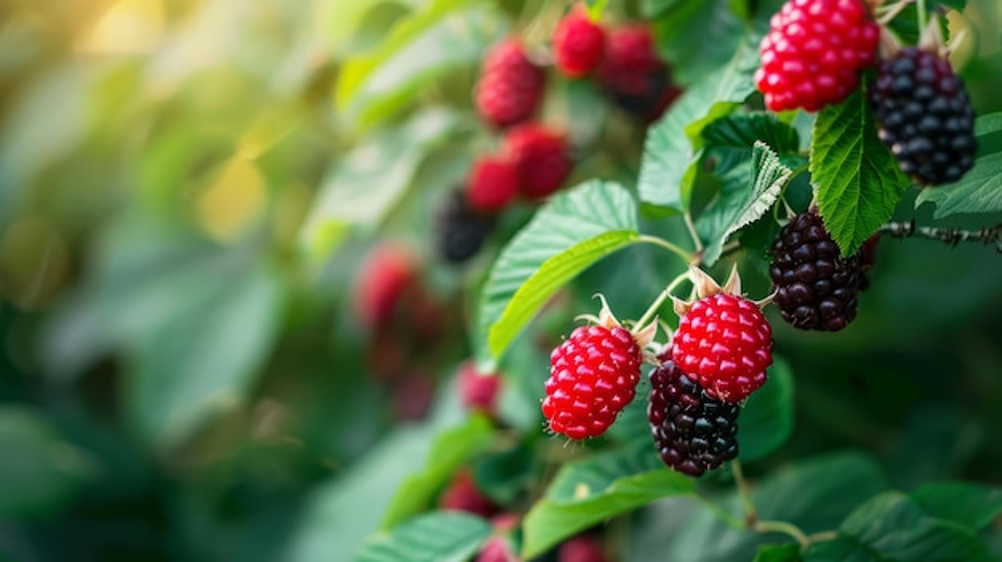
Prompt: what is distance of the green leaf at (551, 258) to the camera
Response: 337 mm

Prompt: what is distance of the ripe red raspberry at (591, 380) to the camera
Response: 322 mm

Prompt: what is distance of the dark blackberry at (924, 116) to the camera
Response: 297 mm

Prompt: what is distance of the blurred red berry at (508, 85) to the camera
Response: 469 mm

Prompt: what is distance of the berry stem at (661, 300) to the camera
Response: 325 mm

